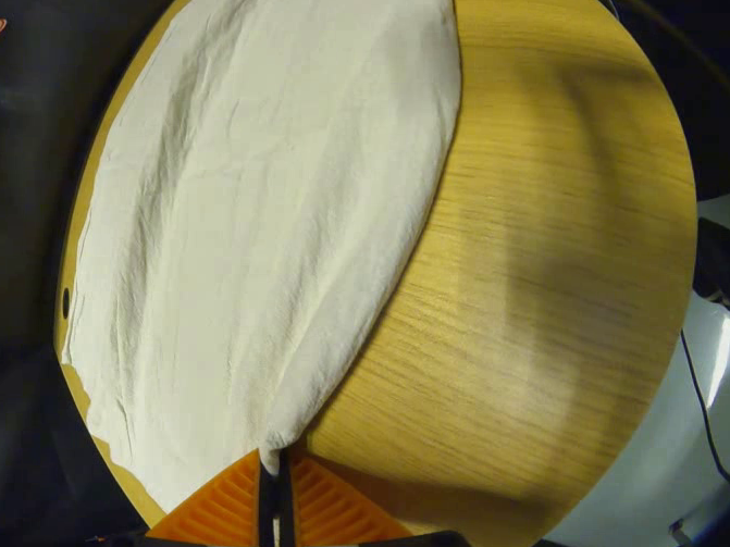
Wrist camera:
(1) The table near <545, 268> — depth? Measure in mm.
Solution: 88 millimetres
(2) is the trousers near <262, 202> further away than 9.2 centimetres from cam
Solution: yes
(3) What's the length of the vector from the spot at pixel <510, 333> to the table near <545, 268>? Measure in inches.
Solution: 0.9 inches
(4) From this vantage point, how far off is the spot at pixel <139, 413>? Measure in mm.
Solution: 185 millimetres
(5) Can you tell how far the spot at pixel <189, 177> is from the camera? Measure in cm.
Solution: 18.3 centimetres
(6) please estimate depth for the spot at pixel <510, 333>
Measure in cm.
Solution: 9.1 centimetres
